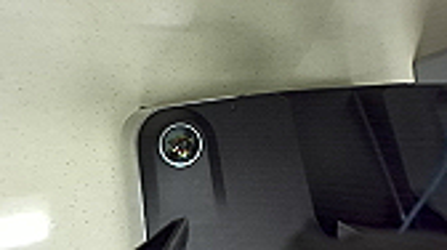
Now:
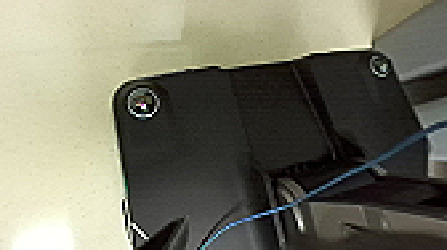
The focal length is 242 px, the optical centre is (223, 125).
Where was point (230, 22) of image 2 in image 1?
[265, 21]
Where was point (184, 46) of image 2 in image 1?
[211, 45]
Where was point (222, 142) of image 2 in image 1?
[281, 203]
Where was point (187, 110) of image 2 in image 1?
[238, 155]
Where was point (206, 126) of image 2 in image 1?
[261, 179]
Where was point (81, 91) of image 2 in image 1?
[79, 91]
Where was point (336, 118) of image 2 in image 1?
[414, 174]
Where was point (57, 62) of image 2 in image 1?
[50, 50]
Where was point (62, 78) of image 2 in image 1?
[56, 71]
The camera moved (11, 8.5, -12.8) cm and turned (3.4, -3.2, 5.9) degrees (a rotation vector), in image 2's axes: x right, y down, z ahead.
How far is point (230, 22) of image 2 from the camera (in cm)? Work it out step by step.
In image 1: (265, 21)
Lens distortion: small
With the camera's turn undone = (265, 21) rotated by (-3.4, 3.2, -5.9) degrees = (268, 32)
Disparity in x = 268 − 230 = 38 px
Pixels from centre = 268 − 223 = 45 px
Depth = (focal length × move right − pixels from centre × move ahead) ÷ disparity = (242 × 11 − 45 × (-12.8)) ÷ 38 = (2662 − (-576)) ÷ 38 = 3238 ÷ 38 = 85.2 cm
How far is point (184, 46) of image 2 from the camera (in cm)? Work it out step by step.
In image 1: (211, 45)
Lens distortion: small
With the camera's turn undone = (211, 45) rotated by (-3.4, 3.2, -5.9) degrees = (217, 62)
Disparity in x = 217 − 184 = 33 px
Pixels from centre = 217 − 223 = -6 px
Depth = (focal length × move right − pixels from centre × move ahead) ÷ disparity = (242 × 11 − (-6) × (-12.8)) ÷ 33 = (2662 − 76.8) ÷ 33 = 2585.2 ÷ 33 = 78.3 cm
